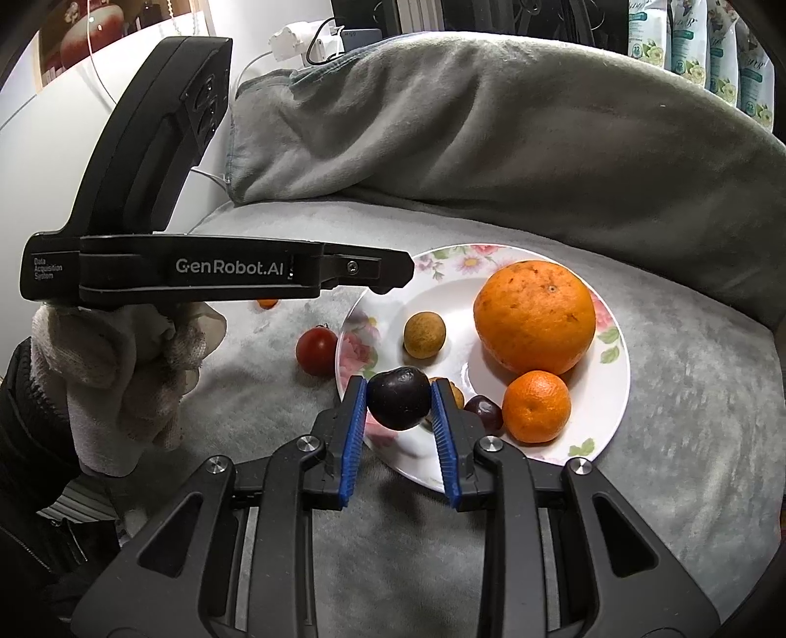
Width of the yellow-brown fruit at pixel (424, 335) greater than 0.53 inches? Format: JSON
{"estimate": true}
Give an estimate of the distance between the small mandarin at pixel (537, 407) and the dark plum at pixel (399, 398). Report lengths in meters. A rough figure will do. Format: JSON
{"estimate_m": 0.07}
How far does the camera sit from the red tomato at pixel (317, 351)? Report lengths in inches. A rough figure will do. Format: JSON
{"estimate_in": 7}
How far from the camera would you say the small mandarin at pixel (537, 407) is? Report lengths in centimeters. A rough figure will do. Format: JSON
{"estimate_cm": 13}
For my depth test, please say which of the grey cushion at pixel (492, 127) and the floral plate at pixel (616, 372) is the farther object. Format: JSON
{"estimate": "grey cushion"}
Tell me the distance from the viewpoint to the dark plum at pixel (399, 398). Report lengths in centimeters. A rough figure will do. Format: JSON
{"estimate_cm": 11}
